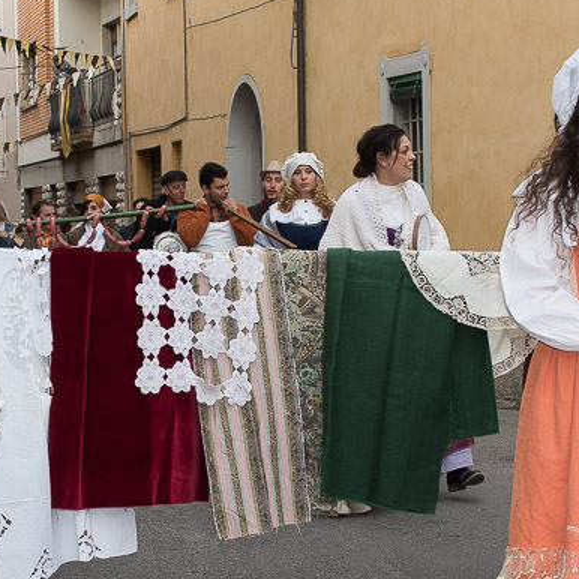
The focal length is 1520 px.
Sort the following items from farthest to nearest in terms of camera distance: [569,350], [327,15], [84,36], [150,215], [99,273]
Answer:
[84,36] > [327,15] > [150,215] > [99,273] > [569,350]

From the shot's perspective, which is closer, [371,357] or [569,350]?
[569,350]

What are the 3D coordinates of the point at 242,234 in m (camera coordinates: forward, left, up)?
(11.49, 0.36, 0.41)

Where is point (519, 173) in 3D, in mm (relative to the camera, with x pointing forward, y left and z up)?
(13220, -1969, 992)

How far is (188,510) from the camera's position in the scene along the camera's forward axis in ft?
26.2

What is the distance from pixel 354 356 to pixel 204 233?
5.45m

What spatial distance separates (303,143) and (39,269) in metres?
12.5

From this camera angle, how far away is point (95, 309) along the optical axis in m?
5.67

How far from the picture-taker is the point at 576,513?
425 cm

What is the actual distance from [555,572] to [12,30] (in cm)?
3749

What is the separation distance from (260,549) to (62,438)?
63.6 inches

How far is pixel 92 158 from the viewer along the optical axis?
3169cm

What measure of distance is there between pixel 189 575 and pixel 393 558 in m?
0.94

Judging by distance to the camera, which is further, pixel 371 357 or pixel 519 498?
pixel 371 357

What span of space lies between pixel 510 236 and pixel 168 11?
19.7 meters

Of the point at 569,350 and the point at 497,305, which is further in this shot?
the point at 497,305

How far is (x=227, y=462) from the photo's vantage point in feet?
18.8

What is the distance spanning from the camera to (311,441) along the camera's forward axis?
592 centimetres

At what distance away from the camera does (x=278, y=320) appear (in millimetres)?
5869

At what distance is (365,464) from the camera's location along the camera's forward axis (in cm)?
591

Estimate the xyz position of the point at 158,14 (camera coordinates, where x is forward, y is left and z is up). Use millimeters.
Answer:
(24251, 2092, 4371)

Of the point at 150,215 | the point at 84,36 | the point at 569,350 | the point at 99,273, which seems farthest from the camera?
the point at 84,36

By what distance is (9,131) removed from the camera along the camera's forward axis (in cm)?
4183
